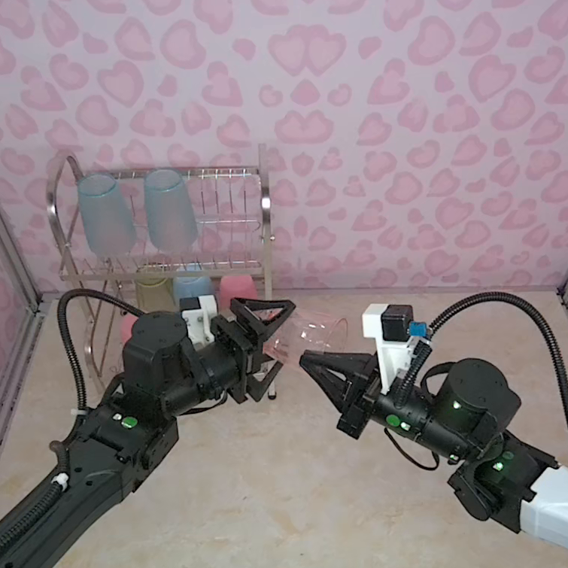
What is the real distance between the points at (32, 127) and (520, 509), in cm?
94.1
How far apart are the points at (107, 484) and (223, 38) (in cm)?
69.8
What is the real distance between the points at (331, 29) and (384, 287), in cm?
55.3
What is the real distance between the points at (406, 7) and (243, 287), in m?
0.510
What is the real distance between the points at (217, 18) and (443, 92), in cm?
38.7
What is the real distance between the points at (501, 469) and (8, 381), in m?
0.956
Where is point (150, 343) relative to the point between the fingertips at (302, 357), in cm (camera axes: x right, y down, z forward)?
-15.7, -1.7, -10.5
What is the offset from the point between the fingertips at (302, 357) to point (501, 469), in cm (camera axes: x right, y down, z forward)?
19.4, 11.0, -9.8
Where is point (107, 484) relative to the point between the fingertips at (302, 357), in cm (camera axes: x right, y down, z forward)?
-18.8, 11.3, -14.1
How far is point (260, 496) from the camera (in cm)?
93.4
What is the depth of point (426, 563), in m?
0.862
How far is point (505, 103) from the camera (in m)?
0.951
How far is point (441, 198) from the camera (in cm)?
109.0
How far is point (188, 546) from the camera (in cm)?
88.6
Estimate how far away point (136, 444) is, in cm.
54.9
